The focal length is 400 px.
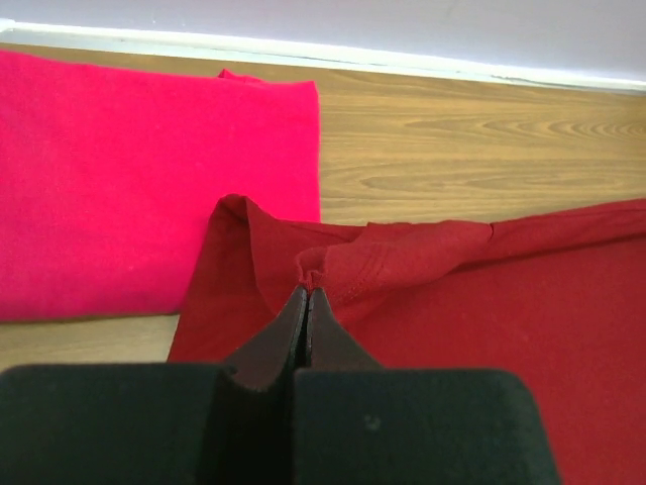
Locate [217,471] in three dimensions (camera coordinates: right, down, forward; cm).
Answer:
(-1.1, 2.3, 4.0)

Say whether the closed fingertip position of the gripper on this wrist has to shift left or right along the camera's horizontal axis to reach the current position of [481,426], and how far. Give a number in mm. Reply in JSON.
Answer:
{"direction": "right", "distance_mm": 19}

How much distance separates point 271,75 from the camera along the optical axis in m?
0.398

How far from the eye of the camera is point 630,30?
475mm

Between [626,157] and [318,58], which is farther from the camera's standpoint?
[626,157]

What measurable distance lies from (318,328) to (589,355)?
377mm

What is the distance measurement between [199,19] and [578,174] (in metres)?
0.445

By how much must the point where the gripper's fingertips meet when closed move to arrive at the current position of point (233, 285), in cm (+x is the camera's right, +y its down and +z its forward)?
(-6.0, 0.9, 13.5)

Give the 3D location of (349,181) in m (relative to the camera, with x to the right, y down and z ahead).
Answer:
(0.023, -0.062, 0.373)

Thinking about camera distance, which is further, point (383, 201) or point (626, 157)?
point (626, 157)

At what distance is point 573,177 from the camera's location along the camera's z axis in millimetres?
447

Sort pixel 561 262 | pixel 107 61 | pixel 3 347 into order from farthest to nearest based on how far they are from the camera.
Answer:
pixel 561 262
pixel 107 61
pixel 3 347

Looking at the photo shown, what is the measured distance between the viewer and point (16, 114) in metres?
0.291

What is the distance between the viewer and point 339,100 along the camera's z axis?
1.338ft

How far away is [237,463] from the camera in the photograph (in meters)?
0.048

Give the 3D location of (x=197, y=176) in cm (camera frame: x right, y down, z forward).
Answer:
(-10.1, -5.6, 31.1)

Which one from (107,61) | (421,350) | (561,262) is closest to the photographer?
(421,350)

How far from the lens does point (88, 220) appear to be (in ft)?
0.901

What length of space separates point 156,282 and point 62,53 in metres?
0.251

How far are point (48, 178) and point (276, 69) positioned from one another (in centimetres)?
23.4

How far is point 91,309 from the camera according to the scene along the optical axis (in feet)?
0.854

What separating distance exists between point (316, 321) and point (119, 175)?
9.97 inches

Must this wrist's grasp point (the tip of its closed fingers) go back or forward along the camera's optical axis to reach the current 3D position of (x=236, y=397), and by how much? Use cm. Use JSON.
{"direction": "back", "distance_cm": 10.6}

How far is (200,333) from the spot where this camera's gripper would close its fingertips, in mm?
156

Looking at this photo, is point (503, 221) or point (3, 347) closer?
point (3, 347)

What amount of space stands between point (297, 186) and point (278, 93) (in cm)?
8.9

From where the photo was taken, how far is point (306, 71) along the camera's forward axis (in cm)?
41.2
